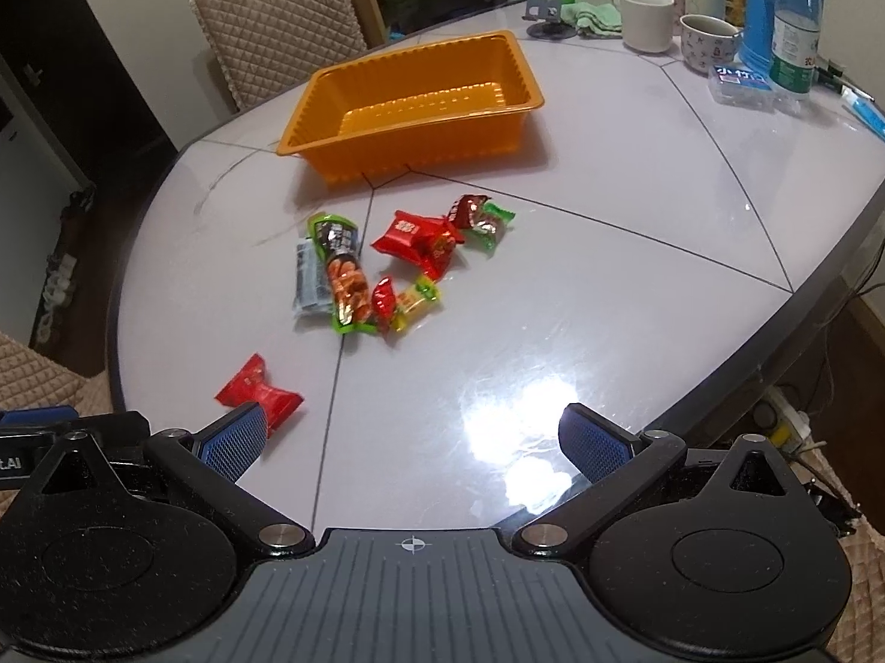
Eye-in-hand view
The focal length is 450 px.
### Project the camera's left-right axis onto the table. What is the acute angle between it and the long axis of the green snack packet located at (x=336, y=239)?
76 deg.

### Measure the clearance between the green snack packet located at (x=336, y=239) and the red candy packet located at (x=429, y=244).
1.3 centimetres.

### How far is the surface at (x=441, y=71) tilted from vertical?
14 deg.

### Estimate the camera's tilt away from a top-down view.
33 deg.

